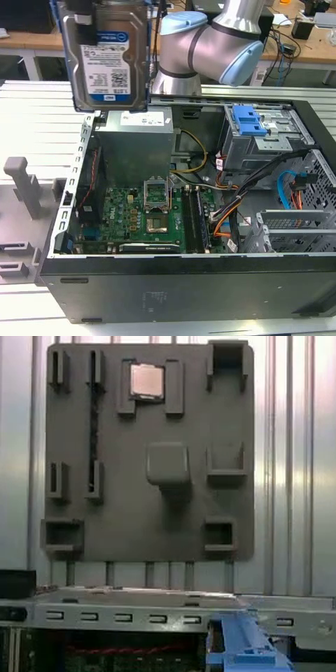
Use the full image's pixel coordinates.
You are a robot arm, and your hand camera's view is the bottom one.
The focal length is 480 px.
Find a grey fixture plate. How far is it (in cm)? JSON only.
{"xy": [112, 517], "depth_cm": 47.4}
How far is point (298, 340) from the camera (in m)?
0.492
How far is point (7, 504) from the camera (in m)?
0.482
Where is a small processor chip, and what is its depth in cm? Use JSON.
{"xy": [148, 380], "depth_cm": 46.9}
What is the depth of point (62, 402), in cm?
47.6
